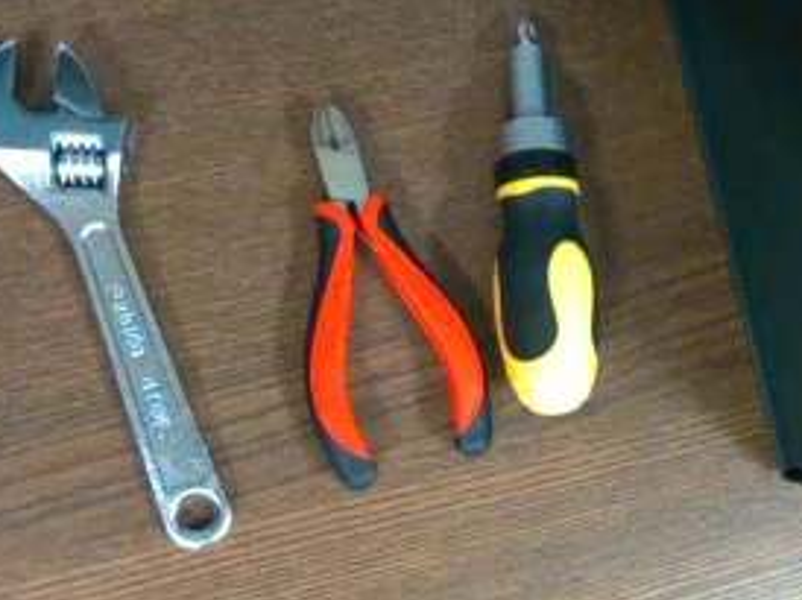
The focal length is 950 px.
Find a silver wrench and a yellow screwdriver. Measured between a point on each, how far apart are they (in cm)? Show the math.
Silver wrench: pixel (57, 147), depth ~ 25.9 cm
Yellow screwdriver: pixel (542, 261), depth ~ 26.9 cm
Gap in the image plane ~ 13.7 cm
Depth gap = 26.9 - 25.9 = 1.0 cm
Total distance = sqrt(gap in the image plane**2 + depth gap**2) = sqrt(13.7**2 + 1.0**2) = 13.7 cm
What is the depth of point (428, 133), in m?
0.294
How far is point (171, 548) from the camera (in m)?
0.269
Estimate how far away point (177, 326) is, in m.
0.274
